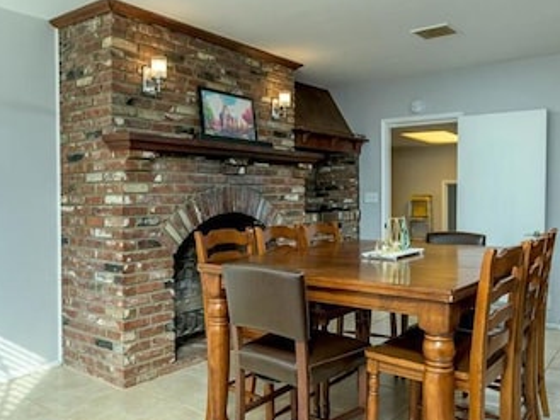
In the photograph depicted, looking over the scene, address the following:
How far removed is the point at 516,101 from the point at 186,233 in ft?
10.7

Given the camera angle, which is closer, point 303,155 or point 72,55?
point 72,55

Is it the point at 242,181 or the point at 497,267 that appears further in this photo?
the point at 242,181

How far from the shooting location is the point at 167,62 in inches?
143

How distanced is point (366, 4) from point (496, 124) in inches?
85.5

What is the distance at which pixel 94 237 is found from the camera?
11.3ft

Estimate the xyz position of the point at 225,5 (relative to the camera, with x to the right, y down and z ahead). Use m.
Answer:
(-0.35, -1.31, 3.34)

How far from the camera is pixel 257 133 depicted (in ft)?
14.6

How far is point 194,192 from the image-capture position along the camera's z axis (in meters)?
3.77

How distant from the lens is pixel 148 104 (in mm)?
3508

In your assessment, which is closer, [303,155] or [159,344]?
[159,344]

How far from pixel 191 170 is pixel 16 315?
1.50 meters

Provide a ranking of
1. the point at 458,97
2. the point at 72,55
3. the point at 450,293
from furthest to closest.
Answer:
the point at 458,97 → the point at 72,55 → the point at 450,293

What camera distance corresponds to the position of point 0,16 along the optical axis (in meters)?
3.34

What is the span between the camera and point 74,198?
3.58 meters

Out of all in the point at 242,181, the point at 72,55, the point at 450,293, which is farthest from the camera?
the point at 242,181

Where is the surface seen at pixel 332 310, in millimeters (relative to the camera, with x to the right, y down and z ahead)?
(296, 566, 3076)

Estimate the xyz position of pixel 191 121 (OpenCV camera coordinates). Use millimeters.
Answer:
(-647, -648, 3821)

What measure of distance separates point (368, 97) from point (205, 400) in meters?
3.82

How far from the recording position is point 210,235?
2739mm

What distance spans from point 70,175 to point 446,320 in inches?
108

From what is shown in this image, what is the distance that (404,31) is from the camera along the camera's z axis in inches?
156

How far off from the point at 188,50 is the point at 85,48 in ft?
2.36
